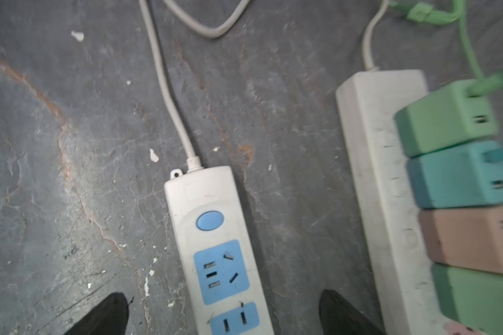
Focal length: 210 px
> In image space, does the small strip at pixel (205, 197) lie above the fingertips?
yes
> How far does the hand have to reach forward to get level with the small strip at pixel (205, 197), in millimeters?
68 millimeters
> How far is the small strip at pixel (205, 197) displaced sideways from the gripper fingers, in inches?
0.4 inches left
